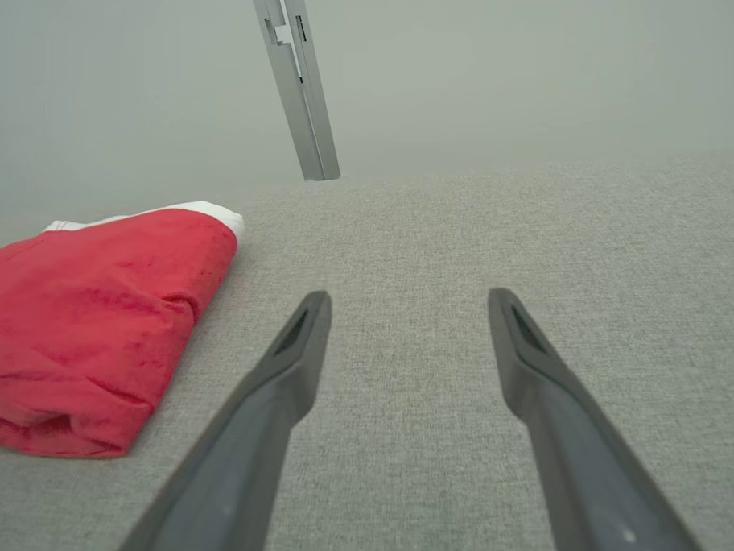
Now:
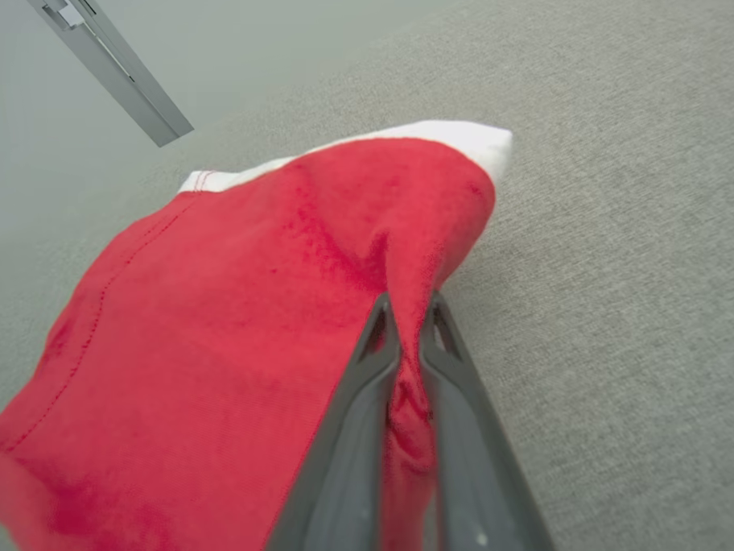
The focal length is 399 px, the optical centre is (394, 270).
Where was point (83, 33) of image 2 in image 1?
[286, 52]
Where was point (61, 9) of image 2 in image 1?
[278, 26]
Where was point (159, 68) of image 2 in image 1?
[334, 102]
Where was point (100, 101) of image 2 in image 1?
[271, 110]
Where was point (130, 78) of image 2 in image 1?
[306, 101]
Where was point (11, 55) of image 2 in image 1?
[219, 47]
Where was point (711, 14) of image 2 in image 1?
out of view
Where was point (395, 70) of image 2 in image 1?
[596, 214]
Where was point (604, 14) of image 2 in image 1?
out of view
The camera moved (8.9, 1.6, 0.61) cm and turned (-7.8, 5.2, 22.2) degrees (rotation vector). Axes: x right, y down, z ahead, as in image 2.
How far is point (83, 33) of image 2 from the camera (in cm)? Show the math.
Same point in image 1: (286, 52)
Lens distortion: too large to triangulate
Depth ~ 55.0 cm
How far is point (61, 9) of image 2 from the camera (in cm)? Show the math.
Same point in image 1: (278, 26)
Lens distortion: too large to triangulate
Depth ~ 52.3 cm
